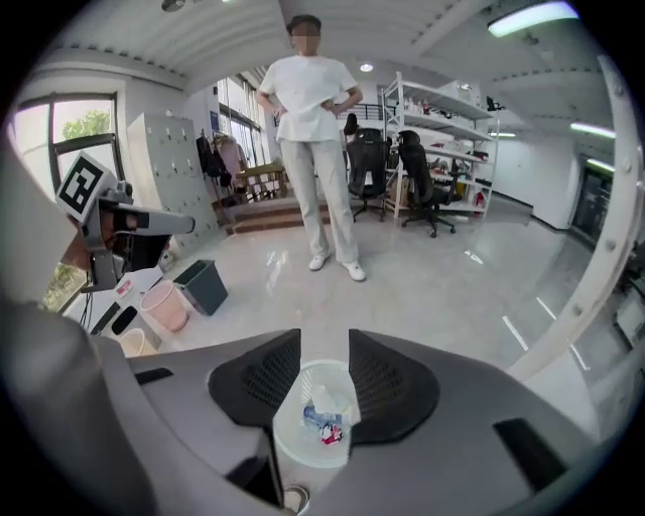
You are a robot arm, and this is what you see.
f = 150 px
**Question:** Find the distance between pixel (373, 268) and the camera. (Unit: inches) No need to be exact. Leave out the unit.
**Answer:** 45

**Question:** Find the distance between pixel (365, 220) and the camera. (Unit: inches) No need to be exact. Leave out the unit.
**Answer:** 82

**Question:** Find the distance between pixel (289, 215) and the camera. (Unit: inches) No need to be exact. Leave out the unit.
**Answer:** 87

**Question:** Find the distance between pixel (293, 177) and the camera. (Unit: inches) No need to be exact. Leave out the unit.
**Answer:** 34

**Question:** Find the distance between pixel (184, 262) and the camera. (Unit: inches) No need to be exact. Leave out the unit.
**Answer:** 58

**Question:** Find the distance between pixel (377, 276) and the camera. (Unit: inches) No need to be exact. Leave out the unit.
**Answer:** 42

